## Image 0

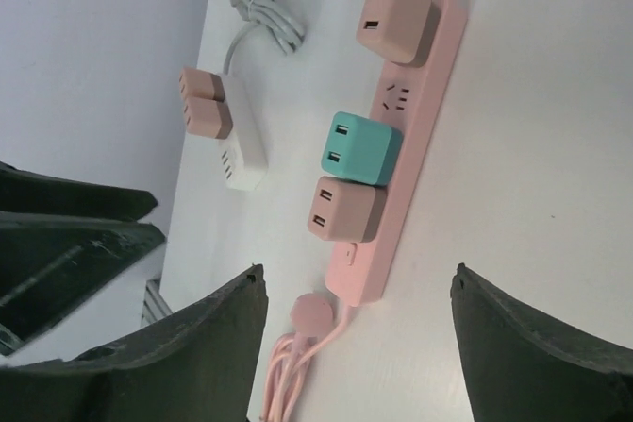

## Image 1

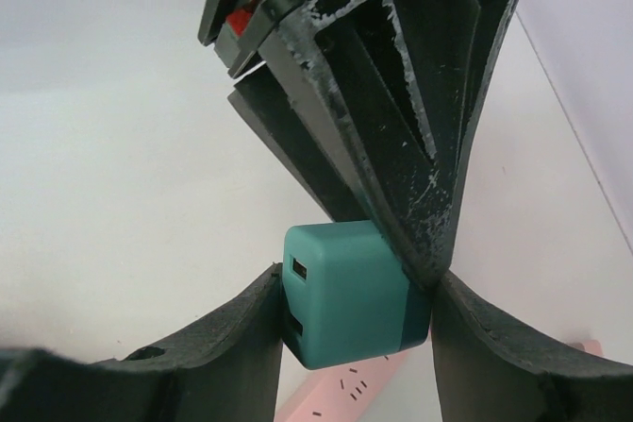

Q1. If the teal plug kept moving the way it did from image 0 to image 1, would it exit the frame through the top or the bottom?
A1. the bottom

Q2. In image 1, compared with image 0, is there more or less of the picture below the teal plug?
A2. less

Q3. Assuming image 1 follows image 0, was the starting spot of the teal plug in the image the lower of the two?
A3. no

